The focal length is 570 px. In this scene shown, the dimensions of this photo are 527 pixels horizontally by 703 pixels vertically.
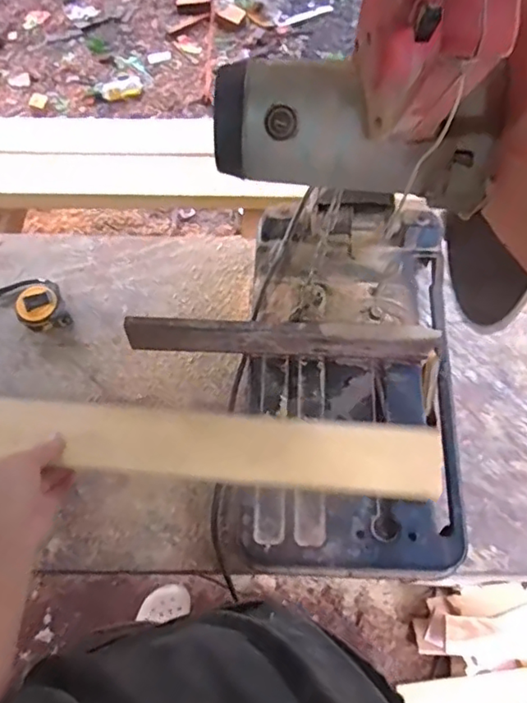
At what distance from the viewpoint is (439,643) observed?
3.935ft

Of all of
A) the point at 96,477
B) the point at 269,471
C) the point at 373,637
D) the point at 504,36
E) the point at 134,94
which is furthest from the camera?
the point at 134,94

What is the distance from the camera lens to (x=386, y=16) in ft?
1.31

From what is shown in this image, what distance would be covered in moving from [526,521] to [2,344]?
69.4cm

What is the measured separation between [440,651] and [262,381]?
86.7 centimetres

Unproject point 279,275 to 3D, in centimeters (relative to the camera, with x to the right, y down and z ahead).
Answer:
(2.1, -9.7, 72.9)

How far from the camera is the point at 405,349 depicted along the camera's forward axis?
65.2 centimetres

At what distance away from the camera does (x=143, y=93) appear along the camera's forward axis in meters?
2.07

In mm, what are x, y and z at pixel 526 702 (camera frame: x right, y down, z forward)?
(537, 716, 1162)

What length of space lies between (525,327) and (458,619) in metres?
0.74

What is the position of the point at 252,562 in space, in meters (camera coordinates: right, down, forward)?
(-0.012, 0.230, 0.625)

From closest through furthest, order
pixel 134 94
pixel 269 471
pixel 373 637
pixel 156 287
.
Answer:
pixel 269 471 → pixel 156 287 → pixel 373 637 → pixel 134 94

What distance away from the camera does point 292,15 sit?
2.20 m

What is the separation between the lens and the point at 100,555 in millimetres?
660

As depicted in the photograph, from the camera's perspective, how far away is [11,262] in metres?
0.82

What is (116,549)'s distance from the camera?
0.66 metres

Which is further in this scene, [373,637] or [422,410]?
[373,637]

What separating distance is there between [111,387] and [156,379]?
58 millimetres

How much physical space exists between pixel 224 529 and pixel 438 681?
838 mm

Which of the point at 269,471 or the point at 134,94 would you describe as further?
the point at 134,94

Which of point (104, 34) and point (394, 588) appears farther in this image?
point (104, 34)

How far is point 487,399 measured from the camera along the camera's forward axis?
0.74 metres

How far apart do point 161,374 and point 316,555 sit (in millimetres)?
307
